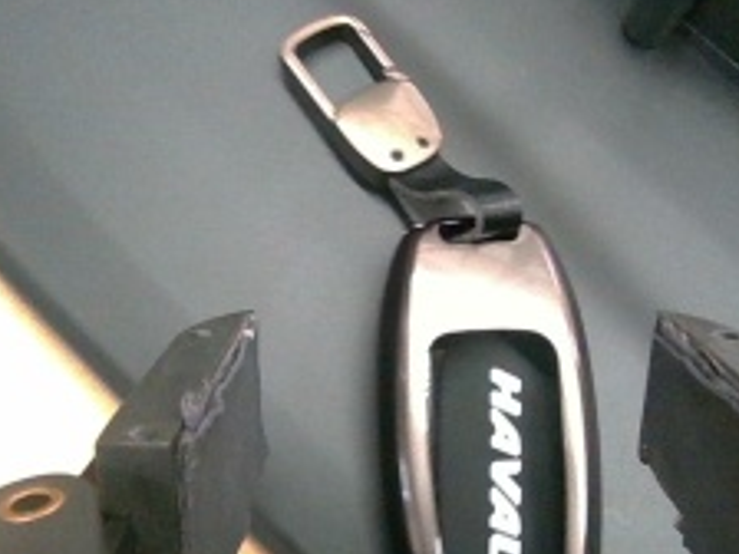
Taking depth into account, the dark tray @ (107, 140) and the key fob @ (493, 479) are 11.1 centimeters apart.
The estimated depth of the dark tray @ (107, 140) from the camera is 16.2 centimeters.
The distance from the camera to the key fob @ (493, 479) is 13.2 centimeters.
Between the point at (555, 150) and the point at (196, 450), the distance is 12.2 centimeters.
